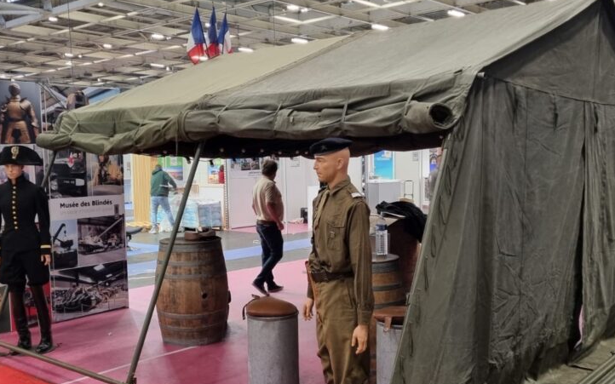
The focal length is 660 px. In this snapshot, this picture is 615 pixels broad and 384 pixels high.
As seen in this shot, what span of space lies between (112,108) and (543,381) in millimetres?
4009

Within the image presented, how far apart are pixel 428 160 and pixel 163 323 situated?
1362 cm

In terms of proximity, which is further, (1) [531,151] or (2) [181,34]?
(2) [181,34]

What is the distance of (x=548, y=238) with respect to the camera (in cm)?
475

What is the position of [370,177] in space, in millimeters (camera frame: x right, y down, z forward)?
(1672, -381, 17652)

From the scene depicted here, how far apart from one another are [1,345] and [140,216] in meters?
12.8

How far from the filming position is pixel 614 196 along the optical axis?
5.82 m

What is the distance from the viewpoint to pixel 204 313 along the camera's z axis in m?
6.30

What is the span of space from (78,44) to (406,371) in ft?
59.8

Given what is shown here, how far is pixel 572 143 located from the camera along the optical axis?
504 cm

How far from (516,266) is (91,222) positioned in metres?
5.05

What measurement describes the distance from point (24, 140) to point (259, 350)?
398 centimetres

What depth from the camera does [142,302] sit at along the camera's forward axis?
8.48 metres

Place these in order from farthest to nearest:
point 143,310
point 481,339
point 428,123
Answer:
point 143,310, point 481,339, point 428,123

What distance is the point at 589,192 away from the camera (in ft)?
17.2

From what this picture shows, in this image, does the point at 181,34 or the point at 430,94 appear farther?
the point at 181,34

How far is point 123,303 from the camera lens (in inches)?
316

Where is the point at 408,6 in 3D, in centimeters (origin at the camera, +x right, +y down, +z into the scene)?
(237, -435, 1570)

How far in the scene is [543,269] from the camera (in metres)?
4.70

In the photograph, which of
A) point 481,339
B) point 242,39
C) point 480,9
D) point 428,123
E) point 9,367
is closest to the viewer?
point 428,123

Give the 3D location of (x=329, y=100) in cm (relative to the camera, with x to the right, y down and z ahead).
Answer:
(13, -55, 396)

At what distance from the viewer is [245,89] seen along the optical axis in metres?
4.71

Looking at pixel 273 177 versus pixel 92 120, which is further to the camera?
pixel 273 177
